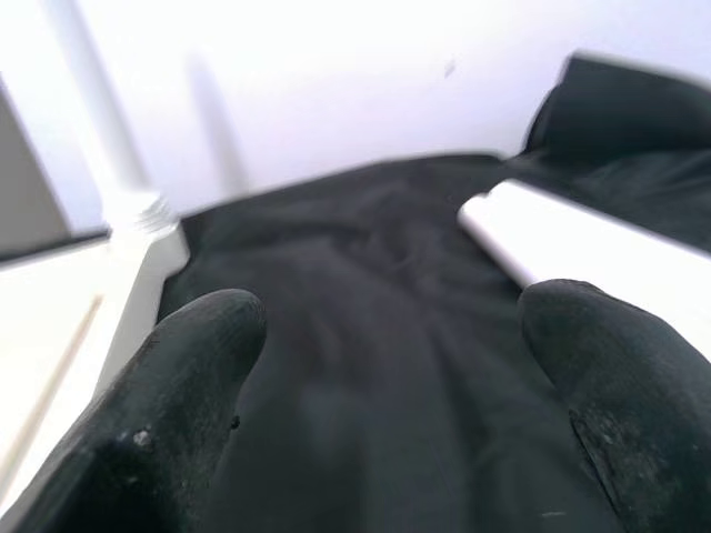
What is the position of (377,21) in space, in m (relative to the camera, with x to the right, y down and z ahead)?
(0.024, -0.255, 0.476)

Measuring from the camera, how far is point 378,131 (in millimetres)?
509

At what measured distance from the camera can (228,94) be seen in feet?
1.66

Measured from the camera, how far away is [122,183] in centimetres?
40.2

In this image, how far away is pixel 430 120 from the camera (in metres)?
0.50

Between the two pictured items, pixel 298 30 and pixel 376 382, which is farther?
pixel 298 30

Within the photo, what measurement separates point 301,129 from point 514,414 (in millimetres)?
414

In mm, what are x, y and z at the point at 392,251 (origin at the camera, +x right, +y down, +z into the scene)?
(29, -7, 340)

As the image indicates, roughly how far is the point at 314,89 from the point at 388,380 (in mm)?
379

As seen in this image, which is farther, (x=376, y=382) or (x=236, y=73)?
(x=236, y=73)

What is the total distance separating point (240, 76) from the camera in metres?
0.50

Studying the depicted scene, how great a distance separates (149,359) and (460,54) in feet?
1.63

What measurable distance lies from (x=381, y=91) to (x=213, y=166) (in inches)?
8.42

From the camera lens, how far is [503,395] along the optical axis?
0.641ft

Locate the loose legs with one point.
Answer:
(556, 238)

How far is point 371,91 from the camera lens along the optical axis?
497 mm

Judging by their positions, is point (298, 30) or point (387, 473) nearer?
point (387, 473)

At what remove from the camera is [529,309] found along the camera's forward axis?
0.10 m
